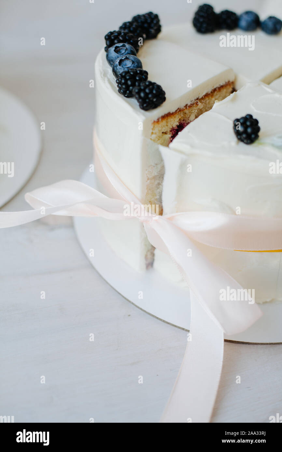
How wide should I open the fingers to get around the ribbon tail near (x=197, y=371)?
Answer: Around 0.025 metres
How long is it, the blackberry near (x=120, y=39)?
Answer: Around 0.023 metres
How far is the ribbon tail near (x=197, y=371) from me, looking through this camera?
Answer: Around 0.457 metres
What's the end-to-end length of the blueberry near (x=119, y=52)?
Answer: Around 0.020 metres
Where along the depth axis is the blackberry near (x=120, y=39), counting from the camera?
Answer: Around 0.507 metres
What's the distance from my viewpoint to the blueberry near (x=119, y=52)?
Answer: Around 0.495 metres
